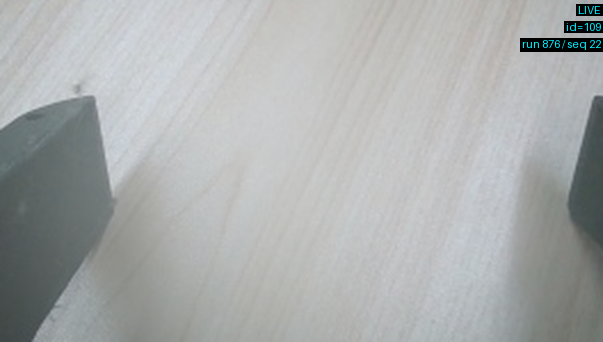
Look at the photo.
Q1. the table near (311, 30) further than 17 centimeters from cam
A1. No.

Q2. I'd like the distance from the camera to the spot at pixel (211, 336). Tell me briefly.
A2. Close to 9.0 centimeters.

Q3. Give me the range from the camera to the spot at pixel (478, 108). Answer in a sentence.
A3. It's about 10.4 centimeters away.

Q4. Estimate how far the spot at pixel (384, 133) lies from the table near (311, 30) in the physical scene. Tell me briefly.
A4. Estimated: 2.9 centimeters.

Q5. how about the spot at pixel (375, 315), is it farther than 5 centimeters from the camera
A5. Yes.

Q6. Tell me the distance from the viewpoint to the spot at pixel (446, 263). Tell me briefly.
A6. Around 9.4 centimeters.

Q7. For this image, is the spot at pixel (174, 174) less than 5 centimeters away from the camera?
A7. No.

